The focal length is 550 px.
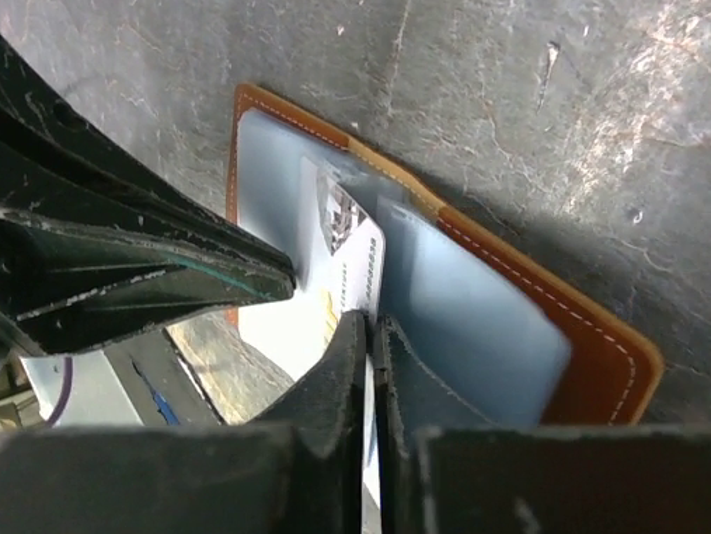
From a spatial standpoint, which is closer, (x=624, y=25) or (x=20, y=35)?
(x=624, y=25)

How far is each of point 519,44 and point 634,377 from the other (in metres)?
0.072

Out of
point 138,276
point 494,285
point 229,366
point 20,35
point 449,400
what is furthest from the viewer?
point 20,35

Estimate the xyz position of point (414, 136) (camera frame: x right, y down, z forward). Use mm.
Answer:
(15, -34, 141)

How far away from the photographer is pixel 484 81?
121mm

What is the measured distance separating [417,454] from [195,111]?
21.7 centimetres

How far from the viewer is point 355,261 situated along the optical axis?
0.147 m

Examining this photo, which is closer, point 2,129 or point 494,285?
point 494,285

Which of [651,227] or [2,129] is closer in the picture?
[651,227]

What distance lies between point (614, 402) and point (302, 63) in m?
0.127

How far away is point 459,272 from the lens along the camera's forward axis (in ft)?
0.400

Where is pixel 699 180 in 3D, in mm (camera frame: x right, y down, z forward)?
(60, -15, 93)

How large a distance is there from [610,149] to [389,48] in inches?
2.50

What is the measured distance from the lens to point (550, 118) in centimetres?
11.1

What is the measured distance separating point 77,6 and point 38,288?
209 millimetres

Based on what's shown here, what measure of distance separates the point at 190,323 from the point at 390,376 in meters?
0.220

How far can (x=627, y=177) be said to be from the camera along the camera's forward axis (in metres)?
0.102

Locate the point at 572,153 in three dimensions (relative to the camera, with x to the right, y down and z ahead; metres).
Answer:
(0.044, -0.023, 0.109)

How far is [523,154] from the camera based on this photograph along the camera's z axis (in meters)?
0.118

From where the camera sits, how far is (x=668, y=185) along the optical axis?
9.7 centimetres

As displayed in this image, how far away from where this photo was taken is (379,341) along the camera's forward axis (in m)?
0.121

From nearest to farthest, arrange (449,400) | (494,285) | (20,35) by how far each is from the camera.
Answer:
(449,400)
(494,285)
(20,35)

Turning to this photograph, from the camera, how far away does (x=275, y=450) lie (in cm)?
3.4
